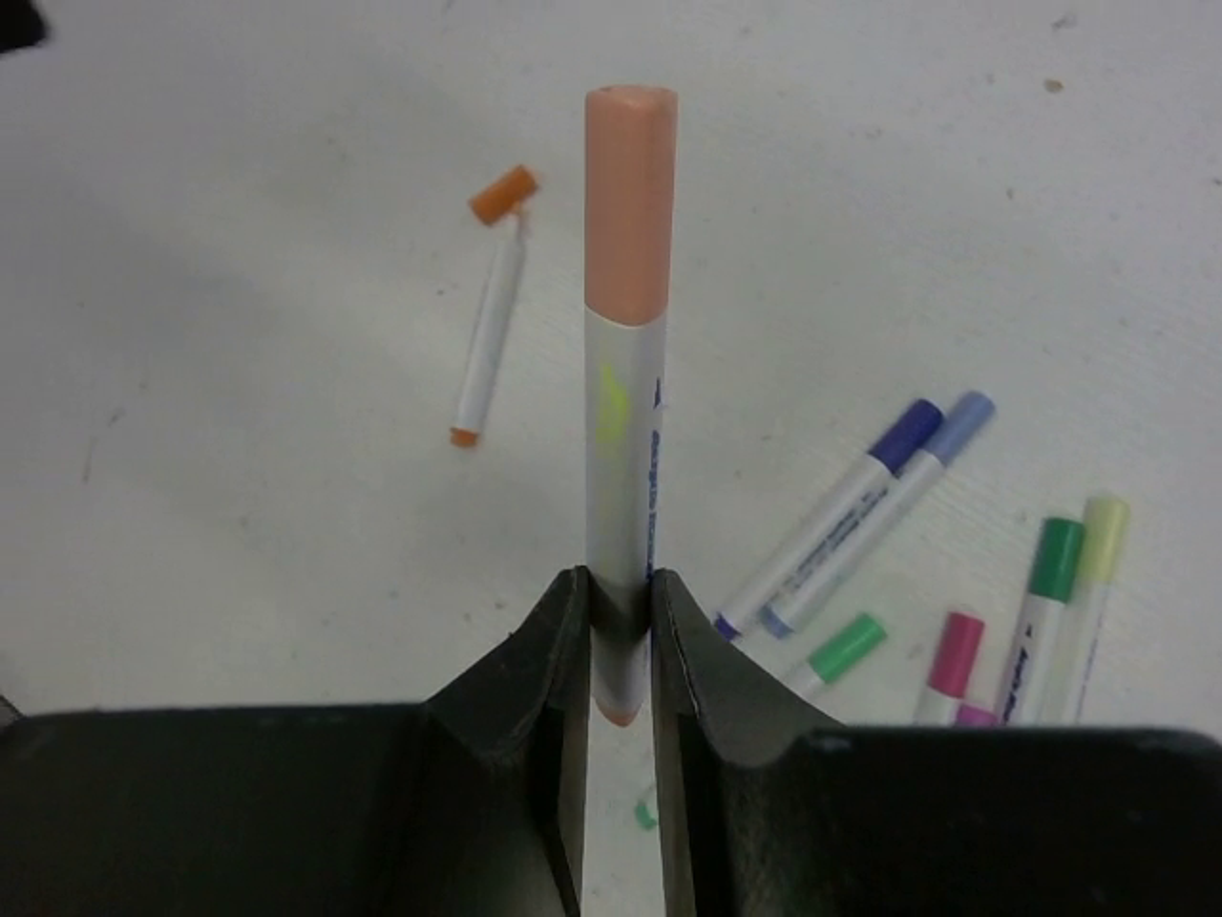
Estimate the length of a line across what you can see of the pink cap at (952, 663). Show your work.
Physical size ≈ 3.1 cm
Opposite edges: (944, 694), (967, 615)
Size in the image = √((967 - 944)² + (694 - 615)²) = 82 px
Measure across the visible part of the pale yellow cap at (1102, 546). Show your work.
Physical size ≈ 3.2 cm
Opposite edges: (1098, 582), (1109, 497)
Size in the image = √((1109 - 1098)² + (582 - 497)²) = 86 px
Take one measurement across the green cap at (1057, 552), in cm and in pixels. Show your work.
Physical size ≈ 2.9 cm
Opposite edges: (1047, 596), (1065, 520)
Size in the image = √((1065 - 1047)² + (596 - 520)²) = 78 px
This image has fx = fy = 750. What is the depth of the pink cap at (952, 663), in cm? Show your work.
Depth = focal length × physical size / size in the image = 750 × 3.1 / 82 = 28.4 cm
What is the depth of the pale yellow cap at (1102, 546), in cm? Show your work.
Depth = focal length × physical size / size in the image = 750 × 3.2 / 86 = 27.9 cm
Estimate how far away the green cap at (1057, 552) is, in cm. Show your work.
Depth = focal length × physical size / size in the image = 750 × 2.9 / 78 = 27.9 cm
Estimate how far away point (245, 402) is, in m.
0.36
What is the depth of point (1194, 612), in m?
0.27
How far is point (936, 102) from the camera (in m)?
0.31
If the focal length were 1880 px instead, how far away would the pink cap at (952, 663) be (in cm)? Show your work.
Depth = focal length × physical size / size in the image = 1880 × 3.1 / 82 = 71.1 cm
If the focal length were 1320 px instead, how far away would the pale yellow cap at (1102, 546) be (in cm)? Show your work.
Depth = focal length × physical size / size in the image = 1320 × 3.2 / 86 = 49.1 cm
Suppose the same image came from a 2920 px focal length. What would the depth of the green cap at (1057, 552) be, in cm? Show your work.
Depth = focal length × physical size / size in the image = 2920 × 2.9 / 78 = 108.6 cm
